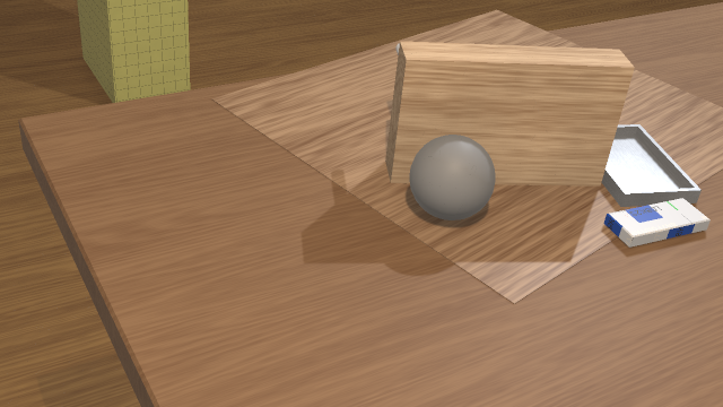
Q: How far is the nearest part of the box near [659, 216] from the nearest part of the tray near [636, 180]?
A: 0.5 centimetres.
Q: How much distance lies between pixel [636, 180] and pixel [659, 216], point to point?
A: 5.6 centimetres.
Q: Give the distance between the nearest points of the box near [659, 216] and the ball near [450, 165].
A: 8.3 centimetres.
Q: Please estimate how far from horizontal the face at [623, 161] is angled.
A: 0°.
